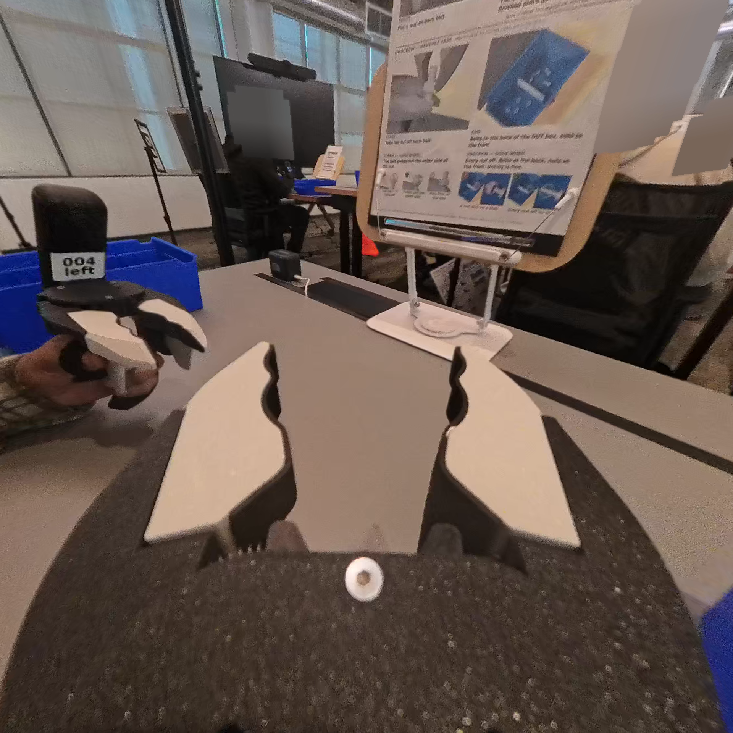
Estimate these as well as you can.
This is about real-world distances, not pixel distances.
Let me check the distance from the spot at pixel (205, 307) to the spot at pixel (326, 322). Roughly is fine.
approximately 0.25 meters
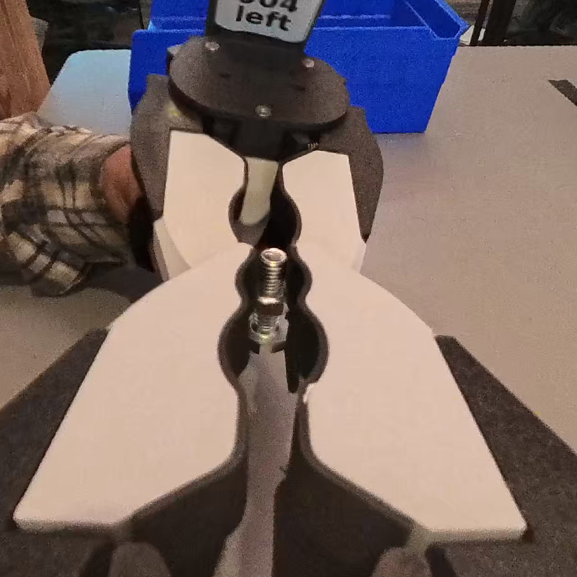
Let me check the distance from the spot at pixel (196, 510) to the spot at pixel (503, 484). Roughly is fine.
approximately 0.04 meters
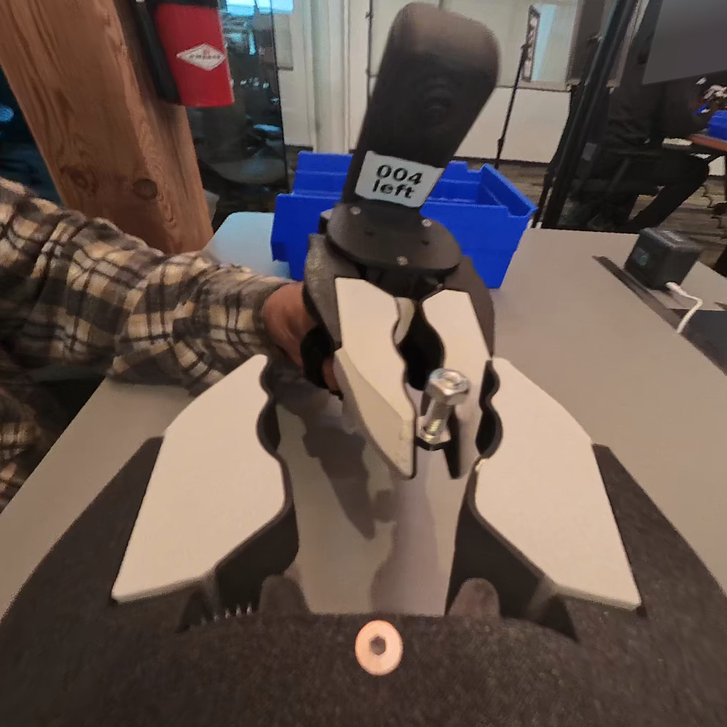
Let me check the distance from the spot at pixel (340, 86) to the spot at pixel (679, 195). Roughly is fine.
approximately 3.40 meters
